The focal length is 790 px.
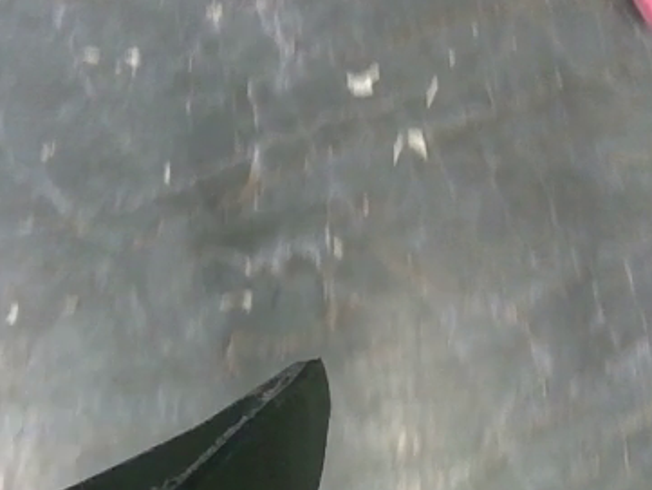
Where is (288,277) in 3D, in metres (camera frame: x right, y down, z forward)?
(-0.010, 0.010, 0.247)

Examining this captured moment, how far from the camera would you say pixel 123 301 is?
239mm

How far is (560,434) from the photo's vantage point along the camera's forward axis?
0.26m

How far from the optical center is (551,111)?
0.26 meters

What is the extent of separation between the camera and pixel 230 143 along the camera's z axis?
24.4 centimetres

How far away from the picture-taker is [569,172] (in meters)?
0.26

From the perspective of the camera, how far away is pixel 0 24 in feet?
0.77

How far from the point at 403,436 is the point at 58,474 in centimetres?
9.9

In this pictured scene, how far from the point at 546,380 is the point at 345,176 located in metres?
0.10

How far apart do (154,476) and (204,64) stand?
166mm

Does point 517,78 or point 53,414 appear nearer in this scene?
point 53,414

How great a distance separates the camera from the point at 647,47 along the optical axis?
0.27m

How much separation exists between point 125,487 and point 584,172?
209mm

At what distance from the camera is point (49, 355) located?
9.31 inches

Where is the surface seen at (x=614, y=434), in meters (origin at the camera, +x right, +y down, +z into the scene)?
(0.103, 0.069, 0.266)

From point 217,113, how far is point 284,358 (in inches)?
2.96

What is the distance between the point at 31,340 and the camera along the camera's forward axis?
23.6cm

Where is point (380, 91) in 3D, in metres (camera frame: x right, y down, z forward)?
(0.018, -0.048, 0.251)

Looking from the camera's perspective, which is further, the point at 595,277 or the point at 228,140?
the point at 595,277

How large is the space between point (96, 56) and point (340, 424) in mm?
126
